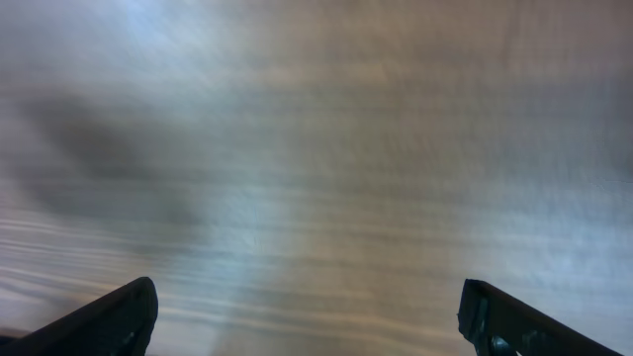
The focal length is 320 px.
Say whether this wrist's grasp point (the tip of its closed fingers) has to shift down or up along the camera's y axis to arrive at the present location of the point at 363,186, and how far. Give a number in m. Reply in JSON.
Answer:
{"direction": "up", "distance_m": 0.028}

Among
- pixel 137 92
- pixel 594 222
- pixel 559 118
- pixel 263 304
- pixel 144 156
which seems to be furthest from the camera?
pixel 263 304

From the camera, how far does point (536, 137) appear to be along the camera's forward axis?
0.703ft

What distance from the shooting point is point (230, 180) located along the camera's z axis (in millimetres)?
280

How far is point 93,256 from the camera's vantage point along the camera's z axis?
362mm

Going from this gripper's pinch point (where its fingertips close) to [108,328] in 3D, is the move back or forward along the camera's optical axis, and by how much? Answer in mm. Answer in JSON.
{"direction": "back", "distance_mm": 22}

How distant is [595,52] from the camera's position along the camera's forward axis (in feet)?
0.618

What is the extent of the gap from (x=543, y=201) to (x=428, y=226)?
0.269ft

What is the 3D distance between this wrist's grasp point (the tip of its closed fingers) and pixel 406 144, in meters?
0.166

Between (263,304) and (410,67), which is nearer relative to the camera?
(410,67)

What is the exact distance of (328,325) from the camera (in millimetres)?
329

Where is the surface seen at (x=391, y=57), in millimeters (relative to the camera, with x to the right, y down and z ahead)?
(52, -80, 213)

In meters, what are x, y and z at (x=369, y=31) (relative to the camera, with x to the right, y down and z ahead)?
(0.037, -0.096, 0.209)

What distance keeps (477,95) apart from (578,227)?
12.7cm

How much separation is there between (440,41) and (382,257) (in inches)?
6.92

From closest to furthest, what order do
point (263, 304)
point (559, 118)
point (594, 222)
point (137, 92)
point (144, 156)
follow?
1. point (559, 118)
2. point (594, 222)
3. point (137, 92)
4. point (144, 156)
5. point (263, 304)

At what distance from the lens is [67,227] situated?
1.153 ft

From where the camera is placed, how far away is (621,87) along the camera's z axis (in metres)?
0.193

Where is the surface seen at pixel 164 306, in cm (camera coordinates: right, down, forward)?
(-17.4, 15.1, 37.2)

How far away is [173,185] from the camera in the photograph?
0.296 metres

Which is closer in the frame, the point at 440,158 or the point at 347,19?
the point at 347,19

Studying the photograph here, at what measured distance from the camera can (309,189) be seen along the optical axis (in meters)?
0.267

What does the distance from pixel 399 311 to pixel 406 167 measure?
5.75 inches

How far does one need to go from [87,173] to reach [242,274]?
0.182 meters

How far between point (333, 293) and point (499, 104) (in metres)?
0.215

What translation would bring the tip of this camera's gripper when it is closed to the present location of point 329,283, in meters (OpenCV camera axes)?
(0.016, 0.066, 0.210)

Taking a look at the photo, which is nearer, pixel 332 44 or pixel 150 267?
pixel 332 44
